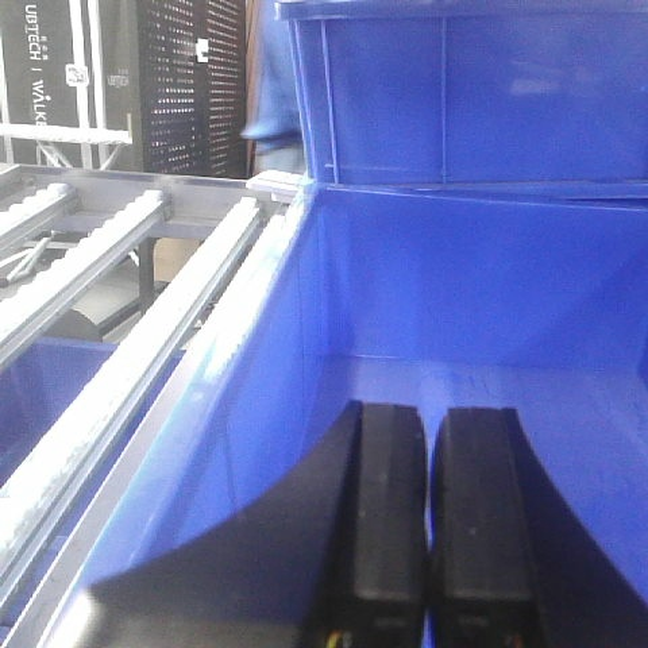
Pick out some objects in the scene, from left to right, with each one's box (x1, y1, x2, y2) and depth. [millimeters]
- metal roller conveyor: [0, 197, 262, 612], 471 mm
- metal roller conveyor: [0, 190, 166, 370], 742 mm
- metal roller conveyor: [0, 182, 77, 251], 970 mm

